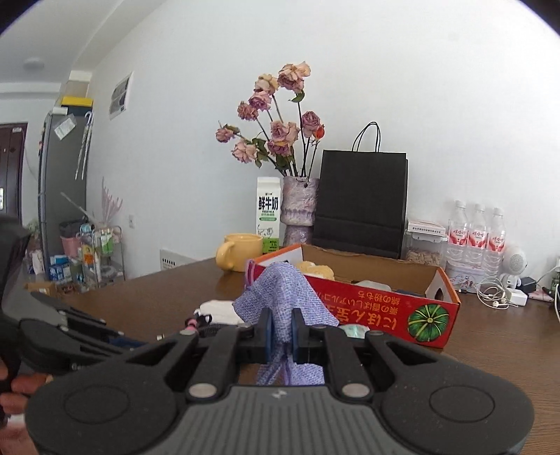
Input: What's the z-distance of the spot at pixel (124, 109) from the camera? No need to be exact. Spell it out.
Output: one hundred fifty-two centimetres
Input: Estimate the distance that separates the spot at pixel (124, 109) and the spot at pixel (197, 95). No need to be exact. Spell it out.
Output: ninety-six centimetres
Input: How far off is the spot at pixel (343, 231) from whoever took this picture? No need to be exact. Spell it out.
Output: seventy-two centimetres
